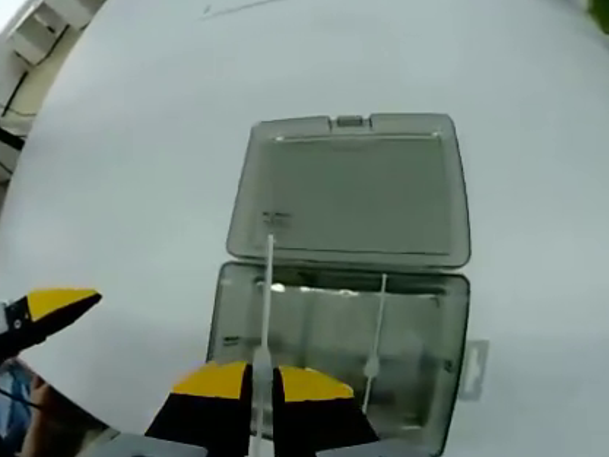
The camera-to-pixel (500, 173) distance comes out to 21.5 cm.
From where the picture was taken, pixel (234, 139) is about 28.9 cm away.
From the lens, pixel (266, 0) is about 35.5 cm away.
